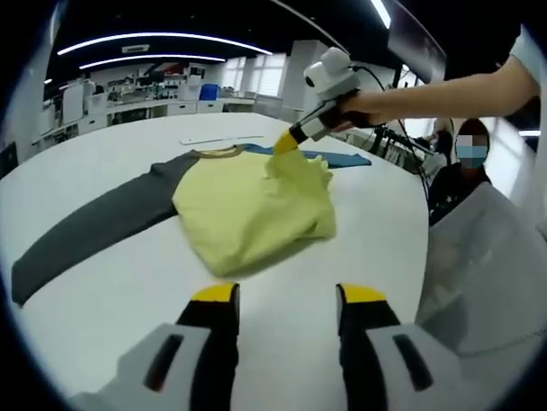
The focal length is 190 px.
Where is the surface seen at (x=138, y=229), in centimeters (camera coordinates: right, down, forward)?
(-16.1, 2.8, 18.2)

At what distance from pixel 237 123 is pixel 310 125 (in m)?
0.622

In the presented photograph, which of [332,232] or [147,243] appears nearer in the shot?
[147,243]

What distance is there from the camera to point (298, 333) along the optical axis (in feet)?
0.410

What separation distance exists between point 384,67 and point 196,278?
230.94 inches

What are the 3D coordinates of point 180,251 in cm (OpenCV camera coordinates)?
(-9.6, 4.6, 17.5)

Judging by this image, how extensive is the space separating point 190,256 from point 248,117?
1017 millimetres

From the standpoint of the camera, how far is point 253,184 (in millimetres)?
307

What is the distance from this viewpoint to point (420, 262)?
0.208 meters

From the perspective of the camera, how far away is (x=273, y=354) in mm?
107

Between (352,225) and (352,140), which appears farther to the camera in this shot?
(352,140)

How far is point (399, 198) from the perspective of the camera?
0.390m

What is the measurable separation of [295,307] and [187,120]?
0.896 m

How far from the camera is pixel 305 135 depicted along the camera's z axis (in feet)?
0.902

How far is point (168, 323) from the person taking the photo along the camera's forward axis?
110 mm

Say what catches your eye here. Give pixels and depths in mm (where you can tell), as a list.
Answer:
- pale garment (488, 264)
- yellow shirt (255, 205): 249 mm
- white table (106, 300)
- brown collar (216, 151): 412 mm
- blue sleeve (336, 159): 546 mm
- grey sleeve (88, 232)

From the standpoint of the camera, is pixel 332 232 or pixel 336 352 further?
pixel 332 232

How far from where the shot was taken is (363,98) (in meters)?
0.224
